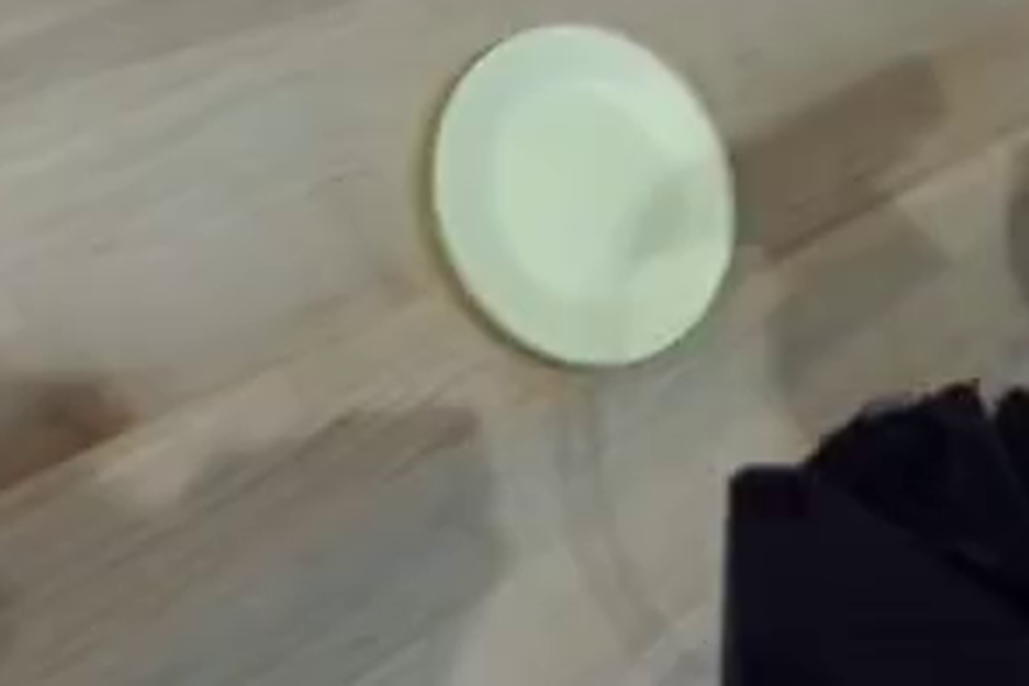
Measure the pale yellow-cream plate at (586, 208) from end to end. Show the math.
Real size ≈ 11.6 cm
Endpoints: (582, 26), (582, 362)
Apparent size = 362 − 26 = 336 px
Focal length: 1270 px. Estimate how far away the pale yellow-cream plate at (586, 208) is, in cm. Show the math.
Distance = focal length × real size / apparent size = 1270 × 11.6 / 336 = 43.8 cm
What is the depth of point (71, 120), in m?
0.343
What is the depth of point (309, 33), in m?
0.386
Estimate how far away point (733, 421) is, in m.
0.459
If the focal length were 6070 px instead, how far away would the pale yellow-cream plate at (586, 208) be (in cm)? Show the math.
Distance = focal length × real size / apparent size = 6070 × 11.6 / 336 = 209.6 cm
